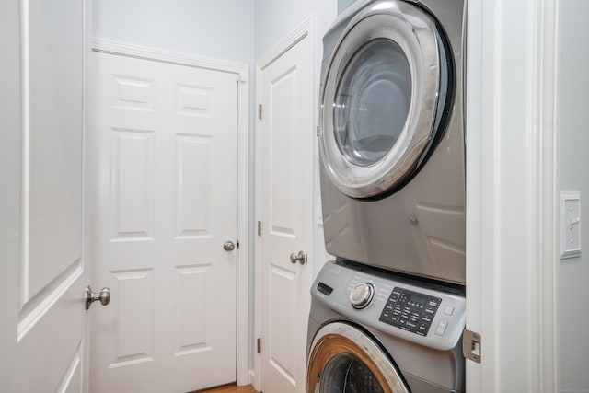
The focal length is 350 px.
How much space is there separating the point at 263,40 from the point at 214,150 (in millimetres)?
784

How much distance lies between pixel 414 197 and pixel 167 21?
1.99m

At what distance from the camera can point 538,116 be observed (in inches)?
24.5

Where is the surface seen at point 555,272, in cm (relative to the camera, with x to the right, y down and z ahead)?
(48, 14, 65)

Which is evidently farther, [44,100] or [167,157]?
[167,157]

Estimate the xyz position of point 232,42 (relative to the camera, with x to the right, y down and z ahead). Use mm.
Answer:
(-416, -1029, 2330)

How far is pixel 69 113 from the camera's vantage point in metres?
0.75

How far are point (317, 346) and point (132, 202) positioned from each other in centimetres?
146

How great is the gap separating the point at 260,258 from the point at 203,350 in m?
0.69

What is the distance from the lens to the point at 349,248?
3.77ft

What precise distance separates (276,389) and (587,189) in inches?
72.7

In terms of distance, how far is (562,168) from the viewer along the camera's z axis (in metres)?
0.69

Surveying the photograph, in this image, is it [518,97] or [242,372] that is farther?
[242,372]

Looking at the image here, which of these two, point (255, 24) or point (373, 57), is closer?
point (373, 57)

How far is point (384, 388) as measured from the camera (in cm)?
88

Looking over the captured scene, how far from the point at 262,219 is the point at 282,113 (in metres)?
0.68

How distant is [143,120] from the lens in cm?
208

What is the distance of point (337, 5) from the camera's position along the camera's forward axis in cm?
145

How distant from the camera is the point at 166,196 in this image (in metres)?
2.14

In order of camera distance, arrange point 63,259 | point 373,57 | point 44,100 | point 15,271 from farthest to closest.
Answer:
point 373,57 → point 63,259 → point 44,100 → point 15,271

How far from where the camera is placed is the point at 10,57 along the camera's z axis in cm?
44

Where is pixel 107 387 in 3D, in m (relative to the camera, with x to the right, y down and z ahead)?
(-1.08, 1.10, 2.00)

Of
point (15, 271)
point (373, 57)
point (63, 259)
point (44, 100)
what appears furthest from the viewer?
point (373, 57)
